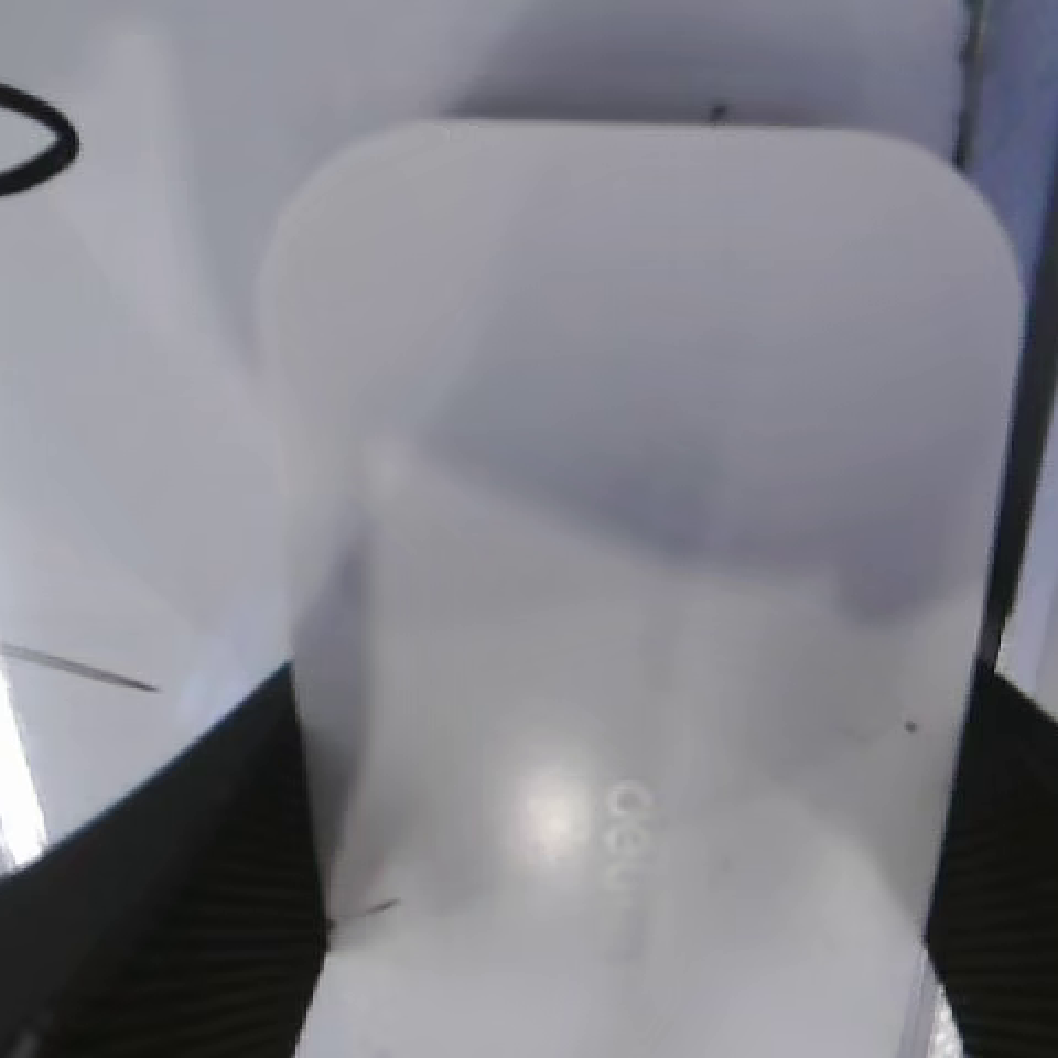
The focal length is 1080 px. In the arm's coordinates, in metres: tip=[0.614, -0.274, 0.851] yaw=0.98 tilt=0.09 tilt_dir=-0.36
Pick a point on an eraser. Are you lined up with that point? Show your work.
Eraser: pixel (644, 596)
Spot straight below the gripper: (625, 716)
Error right in the image ≈ 0.002 m
Error up in the image ≈ 0.026 m
Image right, in the arm's axes = (cos(yaw), sin(yaw)) = (cos(0.98), sin(0.98)) = (0.557, 0.830)
Image up, in the arm's axes = (-sin(yaw), cos(yaw)) = (-0.830, 0.557)
Move = error right · image right + error up · image up = 0.002 · (0.557, 0.830) + 0.026 · (-0.830, 0.557) = (-0.020, 0.016) m
Target = tip + move = (0.614, -0.274) + (-0.020, 0.016) = (0.594, -0.258) m
Distance to move = √((-0.020)² + 0.016²) = 0.026 m
Lined up (within 0.02 m)? 0.026 ≥ 0.02, so no
